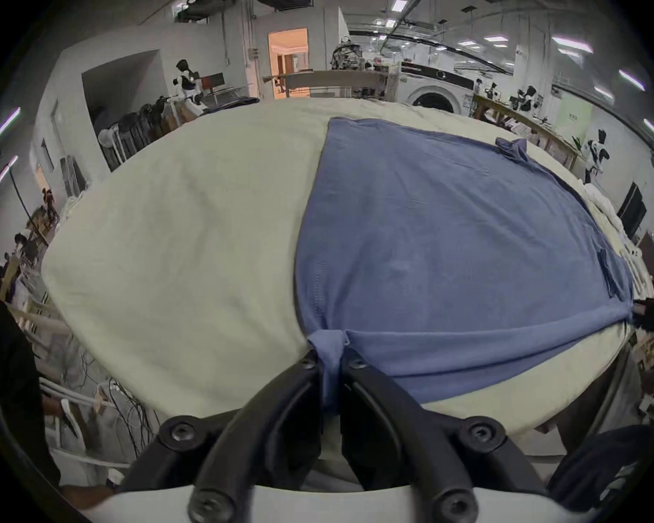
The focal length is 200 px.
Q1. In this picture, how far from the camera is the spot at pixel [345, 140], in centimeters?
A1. 27.8 cm.

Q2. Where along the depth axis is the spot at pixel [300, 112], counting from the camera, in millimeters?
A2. 445 mm.

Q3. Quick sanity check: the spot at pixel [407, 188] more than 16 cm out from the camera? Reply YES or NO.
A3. YES.

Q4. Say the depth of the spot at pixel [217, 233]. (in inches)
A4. 6.4 in.

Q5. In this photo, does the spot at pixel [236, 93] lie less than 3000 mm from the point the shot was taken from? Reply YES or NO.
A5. NO.

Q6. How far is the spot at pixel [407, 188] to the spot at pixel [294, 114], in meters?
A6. 0.412 m.

